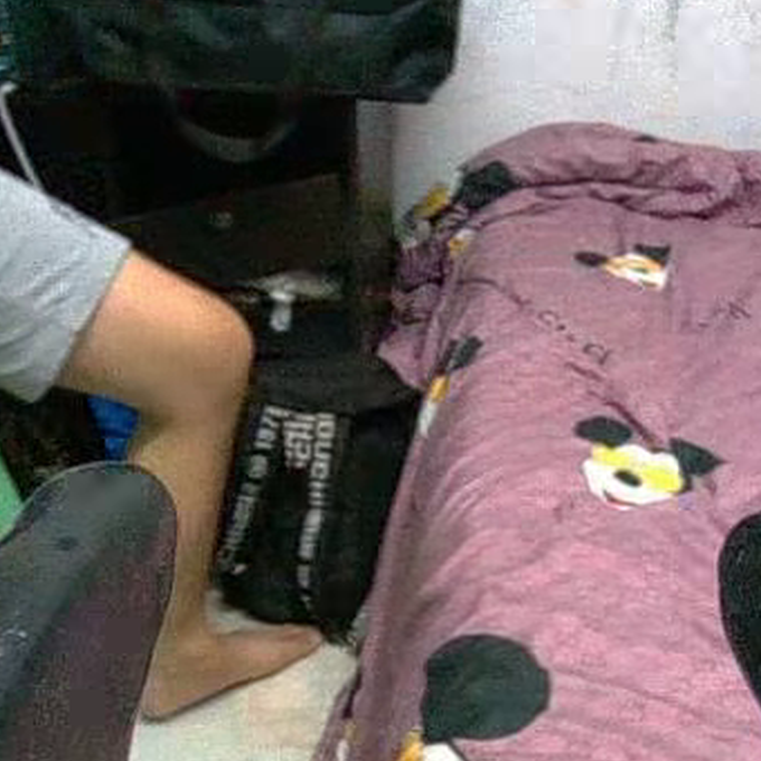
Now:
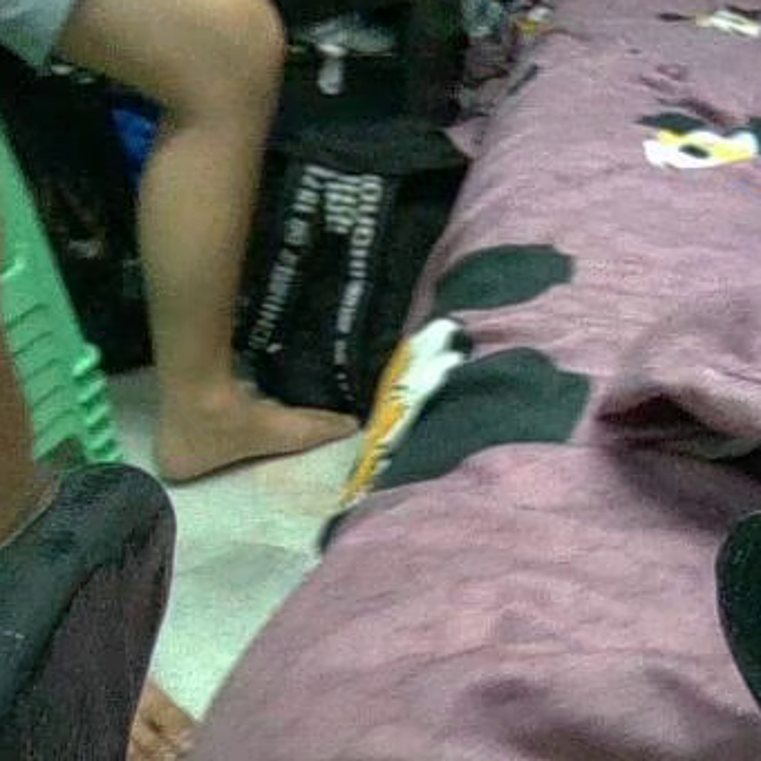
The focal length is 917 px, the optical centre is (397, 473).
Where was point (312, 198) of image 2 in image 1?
[270, 435]
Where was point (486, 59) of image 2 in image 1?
[418, 270]
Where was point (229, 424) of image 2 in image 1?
[208, 664]
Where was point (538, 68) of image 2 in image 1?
[476, 341]
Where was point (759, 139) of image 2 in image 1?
[682, 464]
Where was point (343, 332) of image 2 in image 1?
[306, 558]
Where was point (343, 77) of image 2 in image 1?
[293, 317]
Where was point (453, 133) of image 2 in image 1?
[393, 348]
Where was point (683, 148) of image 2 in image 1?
[618, 474]
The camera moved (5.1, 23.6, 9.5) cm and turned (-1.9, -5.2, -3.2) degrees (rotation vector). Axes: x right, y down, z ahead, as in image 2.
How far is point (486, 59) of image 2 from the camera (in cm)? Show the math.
Match in image 1: (418, 270)
Lens distortion: small
Corrected for the turn = (418, 270) rotated by (1.9, 5.2, 3.2) degrees = (515, 240)
Disparity in y = 240 - 59 = 181 px
Pixels from centre = 240 - 473 = -233 px
Depth = (focal length * move down - pixels from centre * move ahead) / disparity = (917 * 23.6 - (-233) * 9.5) / 181 = (21641.2 - (-2213.5)) / 181 = 23854.7 / 181 = 131.8 cm
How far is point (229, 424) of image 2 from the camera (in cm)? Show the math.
Match in image 1: (208, 664)
Lens distortion: small
Corrected for the turn = (208, 664) rotated by (1.9, 5.2, 3.2) degrees = (285, 622)
Disparity in y = 622 - 424 = 198 px
Pixels from centre = 622 - 473 = 149 px
Depth = (focal length * move down - pixels from centre * move ahead) / disparity = (917 * 23.6 - 149 * 9.5) / 198 = (21641.2 - 1415.5) / 198 = 20225.7 / 198 = 102.2 cm
